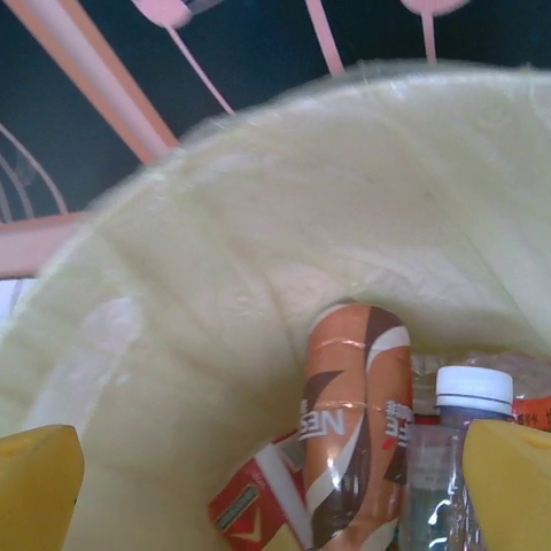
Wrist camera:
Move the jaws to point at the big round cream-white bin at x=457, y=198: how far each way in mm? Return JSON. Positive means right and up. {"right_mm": 73, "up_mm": 23}
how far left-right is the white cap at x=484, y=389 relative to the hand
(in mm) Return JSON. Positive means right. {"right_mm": 95}
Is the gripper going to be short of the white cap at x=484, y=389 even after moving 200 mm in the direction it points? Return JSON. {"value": false}
